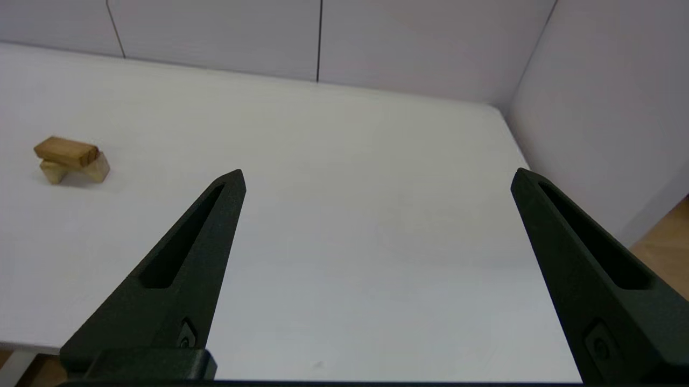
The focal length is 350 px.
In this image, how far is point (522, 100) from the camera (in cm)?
59.7

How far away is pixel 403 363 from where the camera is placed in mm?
279

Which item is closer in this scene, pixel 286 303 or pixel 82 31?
pixel 286 303

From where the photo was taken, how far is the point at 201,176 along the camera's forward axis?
1.419 ft

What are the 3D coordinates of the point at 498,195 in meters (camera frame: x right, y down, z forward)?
(0.200, 0.003, 0.453)

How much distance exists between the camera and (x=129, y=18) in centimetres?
59.4

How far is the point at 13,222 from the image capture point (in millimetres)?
352

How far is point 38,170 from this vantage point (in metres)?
0.415

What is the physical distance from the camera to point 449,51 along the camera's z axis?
595mm

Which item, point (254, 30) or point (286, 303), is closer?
point (286, 303)

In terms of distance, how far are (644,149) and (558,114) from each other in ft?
0.536

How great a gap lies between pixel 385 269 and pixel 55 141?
40.0 centimetres

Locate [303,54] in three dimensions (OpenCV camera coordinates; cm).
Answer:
(-7.4, -24.7, 61.4)

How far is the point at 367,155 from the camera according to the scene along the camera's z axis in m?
0.497

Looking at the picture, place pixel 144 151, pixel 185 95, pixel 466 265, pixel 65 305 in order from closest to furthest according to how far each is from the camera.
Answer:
pixel 65 305 → pixel 466 265 → pixel 144 151 → pixel 185 95

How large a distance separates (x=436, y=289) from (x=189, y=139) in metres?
0.385

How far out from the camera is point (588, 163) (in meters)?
0.417

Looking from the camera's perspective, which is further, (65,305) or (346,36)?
(346,36)

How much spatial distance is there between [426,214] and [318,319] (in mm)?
185

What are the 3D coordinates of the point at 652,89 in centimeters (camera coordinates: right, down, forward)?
(30.5, -10.4, 34.3)

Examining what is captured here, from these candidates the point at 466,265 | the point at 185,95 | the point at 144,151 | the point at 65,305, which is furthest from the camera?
the point at 185,95

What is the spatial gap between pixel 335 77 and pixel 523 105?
1.092 ft

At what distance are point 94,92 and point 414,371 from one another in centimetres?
63.8
